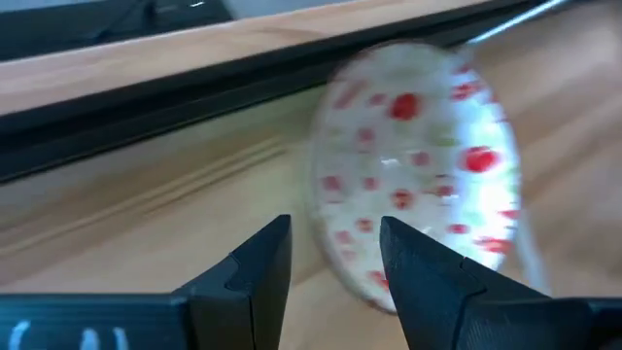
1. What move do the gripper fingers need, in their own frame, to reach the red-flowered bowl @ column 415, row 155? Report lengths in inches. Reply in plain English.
Expressed in the hand's own frame, the displacement to the red-flowered bowl is 1.9 inches to the right, 0.2 inches up and 3.1 inches forward.
